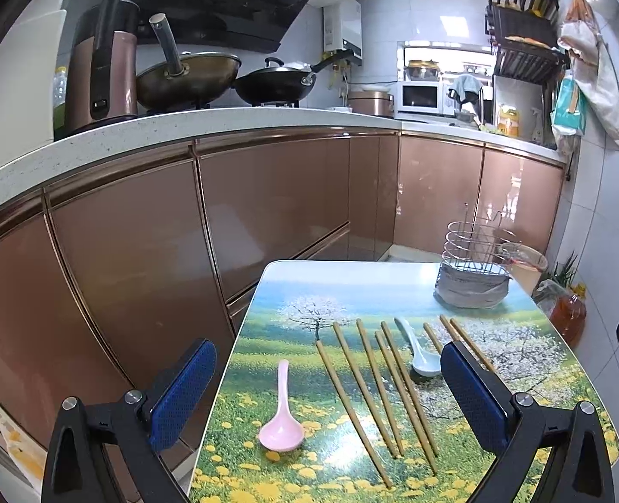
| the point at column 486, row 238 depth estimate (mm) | 1176 |
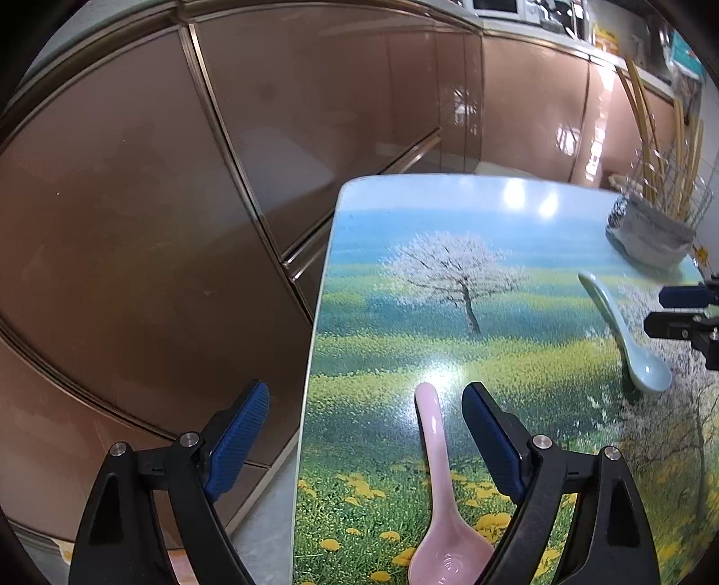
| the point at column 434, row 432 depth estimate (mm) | 148 |
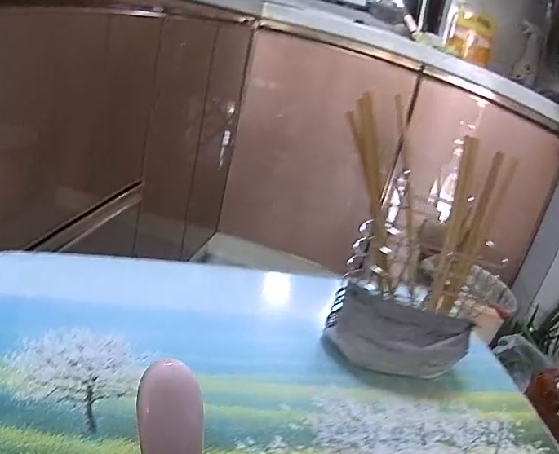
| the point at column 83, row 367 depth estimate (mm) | 364 |
